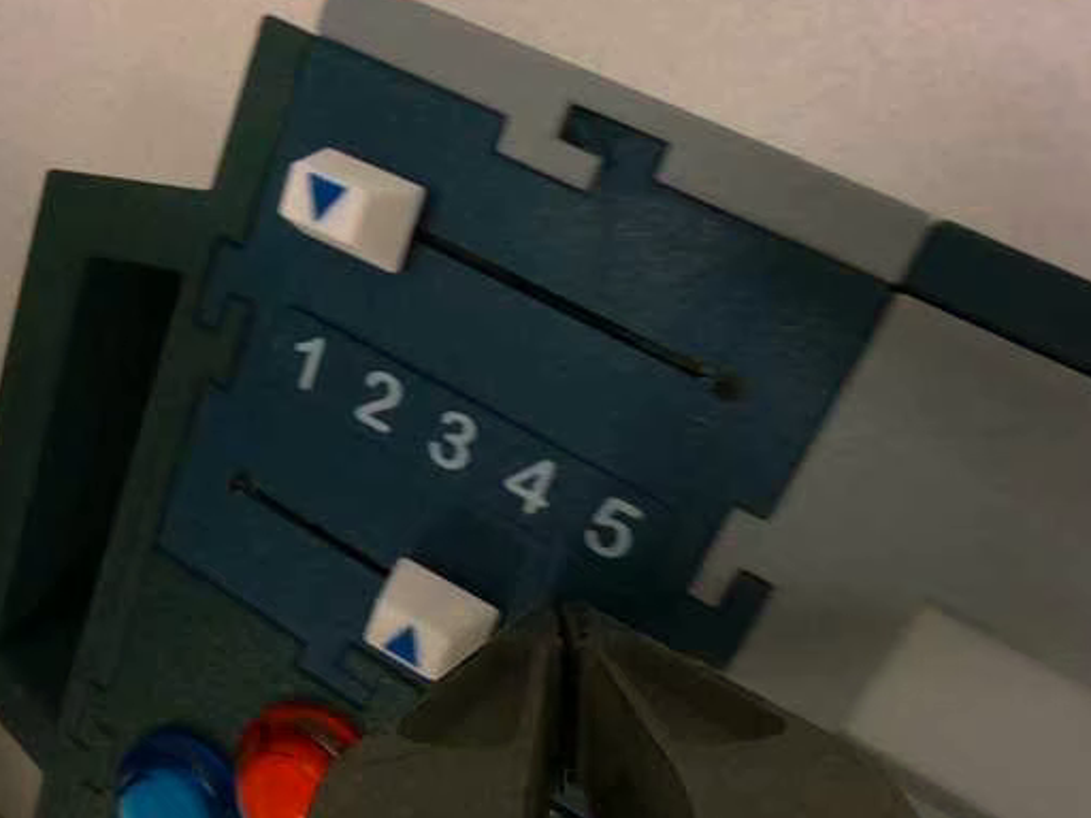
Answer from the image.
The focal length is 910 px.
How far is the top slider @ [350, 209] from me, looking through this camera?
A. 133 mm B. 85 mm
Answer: A. 133 mm
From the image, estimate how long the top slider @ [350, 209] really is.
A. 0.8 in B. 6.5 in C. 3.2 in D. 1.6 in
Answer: A. 0.8 in
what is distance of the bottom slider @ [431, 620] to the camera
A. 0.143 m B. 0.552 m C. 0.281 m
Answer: A. 0.143 m
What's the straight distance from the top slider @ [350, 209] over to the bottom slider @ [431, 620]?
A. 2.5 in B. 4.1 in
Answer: A. 2.5 in
